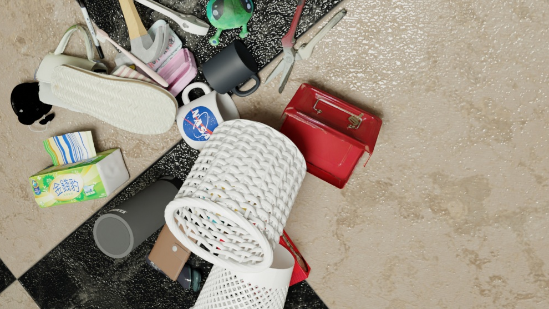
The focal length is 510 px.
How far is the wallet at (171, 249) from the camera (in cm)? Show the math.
Opposite edges: (172, 234), (154, 268)
Real size ≈ 8.3 cm
Size in pixels = sqrt((172 - 154)^2 + (268 - 234)^2) = 38 px
Distance = focal length * real size / size in pixels = 510 * 8.3 / 38 = 111.4 cm
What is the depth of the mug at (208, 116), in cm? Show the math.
Opposite edges: (181, 136), (229, 96)
Real size ≈ 12.0 cm
Size in pixels = sqrt((229 - 181)^2 + (136 - 96)^2) = 62 px
Distance = focal length * real size / size in pixels = 510 * 12.0 / 62 = 98.7 cm
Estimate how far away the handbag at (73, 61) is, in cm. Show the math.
Opposite edges: (87, 31), (41, 101)
Real size ≈ 17.5 cm
Size in pixels = sqrt((87 - 41)^2 + (101 - 31)^2) = 84 px
Distance = focal length * real size / size in pixels = 510 * 17.5 / 84 = 106.2 cm
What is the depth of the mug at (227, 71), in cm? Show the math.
Opposite edges: (217, 53), (248, 95)
Real size ≈ 9.9 cm
Size in pixels = sqrt((248 - 217)^2 + (95 - 53)^2) = 52 px
Distance = focal length * real size / size in pixels = 510 * 9.9 / 52 = 97.1 cm
